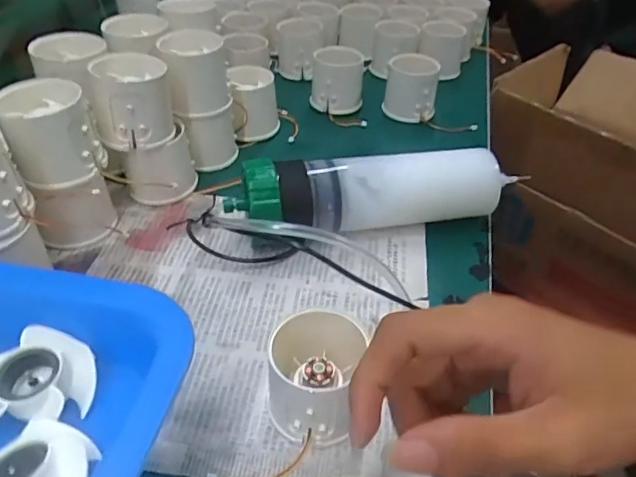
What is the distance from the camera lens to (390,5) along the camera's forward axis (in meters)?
0.637

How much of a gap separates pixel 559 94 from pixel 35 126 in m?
0.706

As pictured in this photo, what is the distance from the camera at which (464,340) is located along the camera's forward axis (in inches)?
6.92

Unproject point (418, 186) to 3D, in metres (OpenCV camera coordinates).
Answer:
(0.074, -0.038, 0.376)

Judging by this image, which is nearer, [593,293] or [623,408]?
[623,408]

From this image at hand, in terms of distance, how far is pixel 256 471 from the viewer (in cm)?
25.8

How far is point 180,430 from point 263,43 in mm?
403

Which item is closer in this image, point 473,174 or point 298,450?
point 298,450

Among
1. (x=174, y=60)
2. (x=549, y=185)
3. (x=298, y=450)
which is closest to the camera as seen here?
(x=298, y=450)

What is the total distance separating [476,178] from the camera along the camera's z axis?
392 millimetres

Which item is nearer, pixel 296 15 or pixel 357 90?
pixel 357 90

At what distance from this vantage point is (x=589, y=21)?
0.841 m

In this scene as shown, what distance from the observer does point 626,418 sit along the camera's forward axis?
0.173 meters

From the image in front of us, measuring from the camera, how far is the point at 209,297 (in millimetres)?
338

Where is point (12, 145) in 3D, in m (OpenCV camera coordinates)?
(-0.187, -0.057, 0.323)

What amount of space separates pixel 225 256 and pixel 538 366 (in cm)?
23.2

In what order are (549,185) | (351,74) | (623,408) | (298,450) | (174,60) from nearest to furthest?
(623,408)
(298,450)
(174,60)
(351,74)
(549,185)

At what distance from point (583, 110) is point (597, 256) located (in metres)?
0.314

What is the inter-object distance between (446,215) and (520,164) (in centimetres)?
22.0

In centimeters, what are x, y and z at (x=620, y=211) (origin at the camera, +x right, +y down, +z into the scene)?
(32.6, -2.9, 53.5)

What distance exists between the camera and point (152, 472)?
25.5 cm

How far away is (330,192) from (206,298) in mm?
110

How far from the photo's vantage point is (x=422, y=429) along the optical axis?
0.176 m
